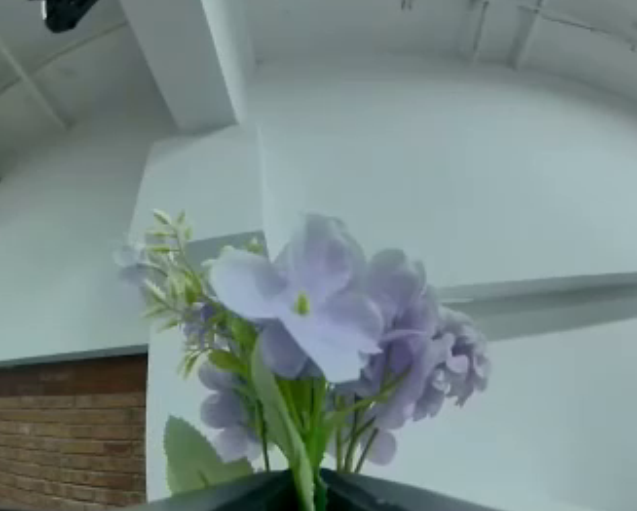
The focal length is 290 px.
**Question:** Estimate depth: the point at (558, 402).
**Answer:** In camera coordinates, the point at (558, 402) has a depth of 0.75 metres.

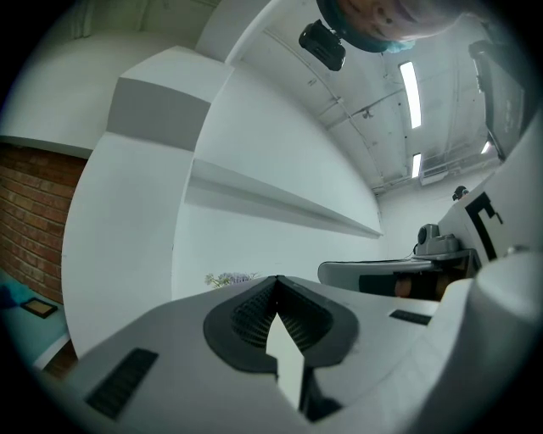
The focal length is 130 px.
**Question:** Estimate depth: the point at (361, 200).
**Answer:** In camera coordinates, the point at (361, 200) has a depth of 2.01 metres.

